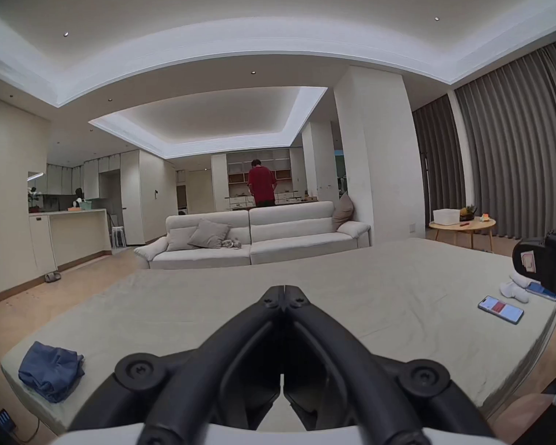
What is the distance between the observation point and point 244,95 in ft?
9.868

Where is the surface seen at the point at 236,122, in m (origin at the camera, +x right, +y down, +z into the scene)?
(-0.956, -2.208, 4.197)

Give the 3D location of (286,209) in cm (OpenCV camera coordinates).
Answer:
(11.2, -16.9, 269.7)

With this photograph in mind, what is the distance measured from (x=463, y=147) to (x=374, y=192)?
6.888ft

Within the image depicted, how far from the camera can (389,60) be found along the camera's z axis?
180.9 cm

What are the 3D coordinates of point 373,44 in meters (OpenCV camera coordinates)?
(1.212, -2.251, 1.777)

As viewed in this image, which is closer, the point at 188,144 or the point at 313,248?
the point at 313,248

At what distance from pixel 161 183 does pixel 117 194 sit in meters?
1.315

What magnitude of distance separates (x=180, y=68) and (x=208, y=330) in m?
2.377

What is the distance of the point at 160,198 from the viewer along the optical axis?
206.91 inches

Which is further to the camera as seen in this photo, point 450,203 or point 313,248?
point 450,203

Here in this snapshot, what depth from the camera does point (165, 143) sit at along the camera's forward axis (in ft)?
15.834

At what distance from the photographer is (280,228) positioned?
2.593 metres

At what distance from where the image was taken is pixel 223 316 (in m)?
0.654

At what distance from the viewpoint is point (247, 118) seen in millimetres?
4075

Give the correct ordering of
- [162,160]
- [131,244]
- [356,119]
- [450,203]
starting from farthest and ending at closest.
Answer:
[162,160]
[131,244]
[450,203]
[356,119]

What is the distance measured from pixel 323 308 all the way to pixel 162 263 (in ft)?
6.267

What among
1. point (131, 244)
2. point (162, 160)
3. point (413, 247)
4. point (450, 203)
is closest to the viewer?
point (413, 247)

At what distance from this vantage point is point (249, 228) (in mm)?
2626

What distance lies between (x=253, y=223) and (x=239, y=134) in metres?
3.390

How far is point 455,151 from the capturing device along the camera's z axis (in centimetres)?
245.8

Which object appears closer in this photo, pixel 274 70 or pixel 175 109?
pixel 274 70

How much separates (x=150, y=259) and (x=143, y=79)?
79.27 inches
